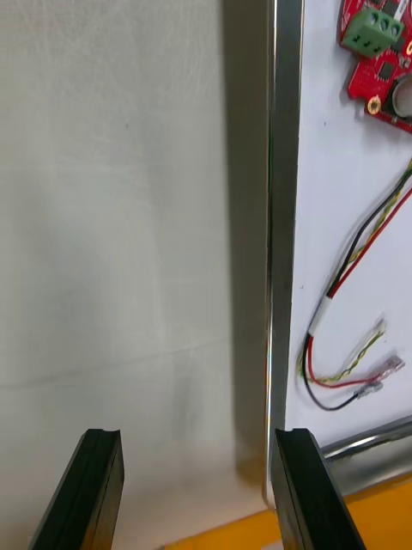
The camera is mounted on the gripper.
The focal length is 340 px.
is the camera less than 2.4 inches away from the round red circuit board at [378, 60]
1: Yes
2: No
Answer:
2
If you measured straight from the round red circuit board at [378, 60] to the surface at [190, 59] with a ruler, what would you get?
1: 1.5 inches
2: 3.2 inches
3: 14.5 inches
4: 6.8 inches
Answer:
2
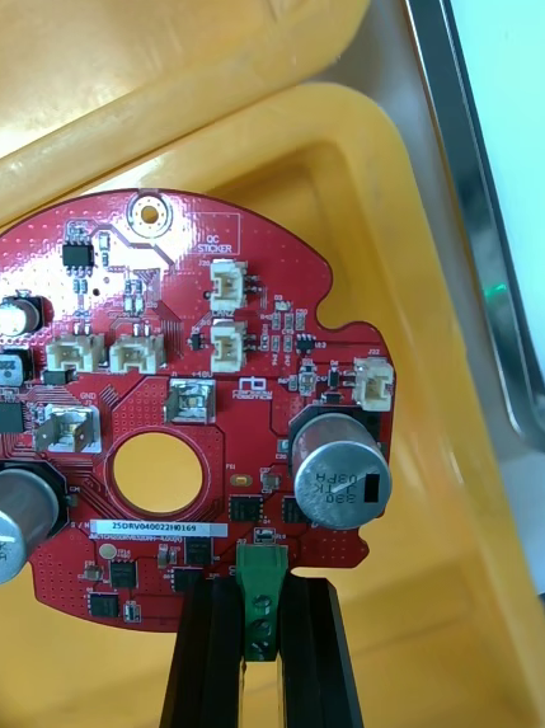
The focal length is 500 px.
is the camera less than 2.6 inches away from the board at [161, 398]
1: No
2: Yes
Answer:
1
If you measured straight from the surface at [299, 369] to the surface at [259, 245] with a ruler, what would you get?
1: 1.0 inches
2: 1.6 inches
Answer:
1
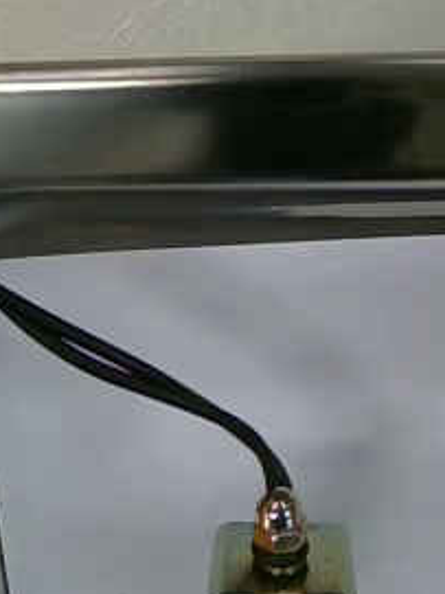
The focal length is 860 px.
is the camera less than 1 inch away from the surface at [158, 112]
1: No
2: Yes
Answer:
1
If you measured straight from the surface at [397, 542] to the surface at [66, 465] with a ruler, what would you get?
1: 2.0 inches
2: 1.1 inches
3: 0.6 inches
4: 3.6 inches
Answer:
1
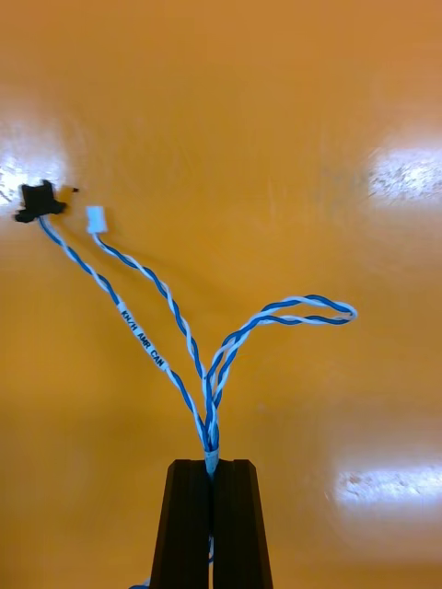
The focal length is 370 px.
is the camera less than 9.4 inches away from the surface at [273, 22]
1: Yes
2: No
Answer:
1
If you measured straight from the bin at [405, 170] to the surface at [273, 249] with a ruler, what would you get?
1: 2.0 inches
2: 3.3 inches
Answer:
1
